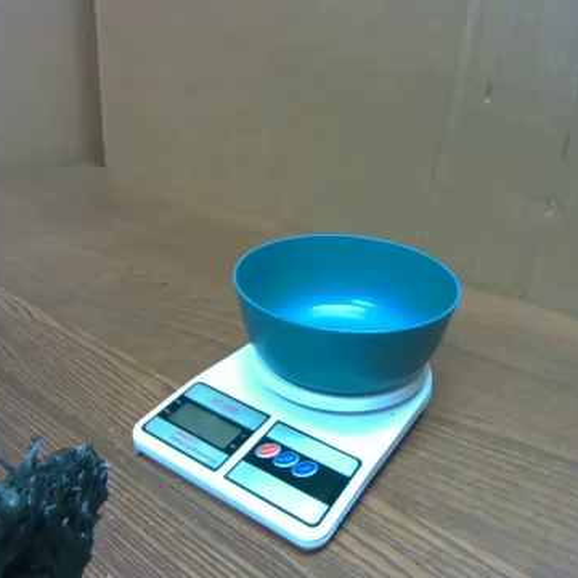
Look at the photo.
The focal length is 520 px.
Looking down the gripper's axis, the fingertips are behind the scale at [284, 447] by 19.1 cm.
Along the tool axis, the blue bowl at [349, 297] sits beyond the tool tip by 34.8 cm.
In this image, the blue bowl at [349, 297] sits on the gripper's left.
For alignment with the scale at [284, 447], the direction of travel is left.
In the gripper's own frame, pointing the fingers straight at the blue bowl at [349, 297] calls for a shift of 1.2 cm left and 13.1 cm down.
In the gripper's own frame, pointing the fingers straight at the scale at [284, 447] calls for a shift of 5.0 cm left and 16.3 cm down.
